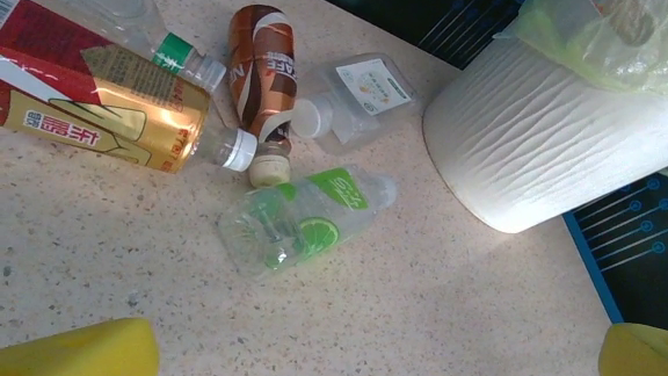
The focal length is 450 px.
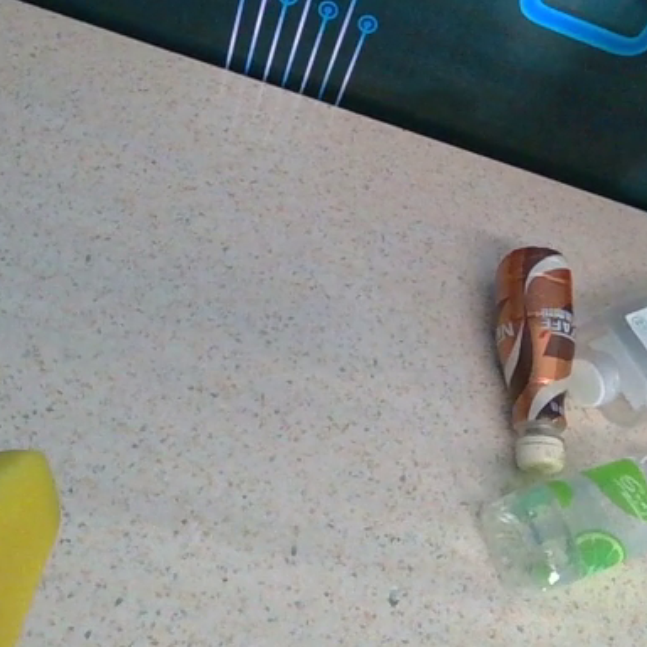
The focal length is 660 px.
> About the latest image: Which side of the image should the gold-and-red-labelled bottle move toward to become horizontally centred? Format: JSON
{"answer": "left"}
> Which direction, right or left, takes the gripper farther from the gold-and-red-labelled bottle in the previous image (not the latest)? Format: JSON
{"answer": "right"}
